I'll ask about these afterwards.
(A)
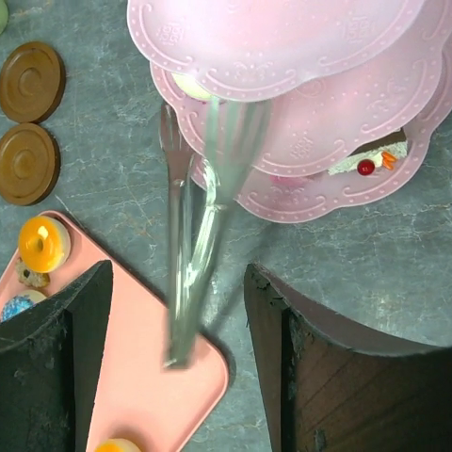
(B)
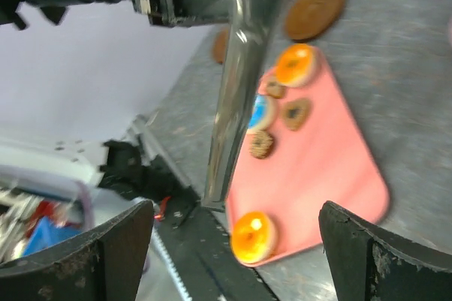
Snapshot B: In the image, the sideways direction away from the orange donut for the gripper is left.
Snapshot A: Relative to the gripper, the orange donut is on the left.
